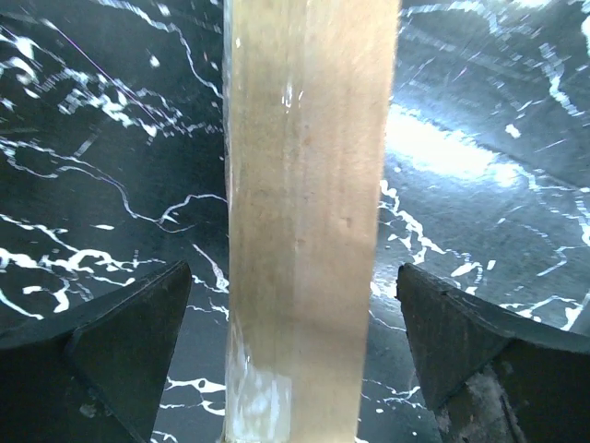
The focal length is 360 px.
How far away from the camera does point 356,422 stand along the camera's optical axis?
0.447ft

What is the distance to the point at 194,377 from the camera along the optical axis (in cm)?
24.2

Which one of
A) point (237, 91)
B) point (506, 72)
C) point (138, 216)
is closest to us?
point (237, 91)

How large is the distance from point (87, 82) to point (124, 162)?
48mm

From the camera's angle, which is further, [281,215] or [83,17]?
[83,17]

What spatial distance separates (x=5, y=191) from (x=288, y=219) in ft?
0.668

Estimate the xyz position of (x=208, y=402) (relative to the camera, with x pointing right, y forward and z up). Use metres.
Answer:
(-0.060, 0.246, -0.122)

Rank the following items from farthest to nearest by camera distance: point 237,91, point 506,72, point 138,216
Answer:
point 138,216 → point 506,72 → point 237,91

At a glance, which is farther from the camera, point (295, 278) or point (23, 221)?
point (23, 221)

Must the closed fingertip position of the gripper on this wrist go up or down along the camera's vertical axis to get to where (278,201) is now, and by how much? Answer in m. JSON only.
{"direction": "up", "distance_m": 0.027}

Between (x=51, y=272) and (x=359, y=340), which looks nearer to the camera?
(x=359, y=340)

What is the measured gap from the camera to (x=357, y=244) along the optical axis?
121 mm

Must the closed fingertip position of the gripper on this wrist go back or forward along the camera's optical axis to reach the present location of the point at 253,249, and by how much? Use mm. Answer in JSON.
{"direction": "back", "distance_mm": 27}

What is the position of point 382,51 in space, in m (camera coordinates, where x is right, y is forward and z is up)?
(0.026, 0.107, 0.052)

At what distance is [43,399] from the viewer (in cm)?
6.5

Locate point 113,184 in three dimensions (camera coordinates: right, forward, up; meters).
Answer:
(-0.110, 0.215, 0.024)

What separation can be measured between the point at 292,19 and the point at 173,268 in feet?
0.311

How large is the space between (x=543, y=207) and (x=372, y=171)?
149mm

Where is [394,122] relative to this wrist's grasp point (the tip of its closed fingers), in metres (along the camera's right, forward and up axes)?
(0.056, 0.050, 0.076)

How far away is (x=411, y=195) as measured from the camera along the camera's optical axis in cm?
20.8

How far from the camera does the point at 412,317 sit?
0.436 ft

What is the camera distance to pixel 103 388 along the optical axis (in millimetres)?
85

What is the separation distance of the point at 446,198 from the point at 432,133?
3.8cm

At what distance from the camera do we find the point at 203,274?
0.737 ft

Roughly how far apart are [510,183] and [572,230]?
1.88 inches

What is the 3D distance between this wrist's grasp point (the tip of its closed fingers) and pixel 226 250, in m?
0.082

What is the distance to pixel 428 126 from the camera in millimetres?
199
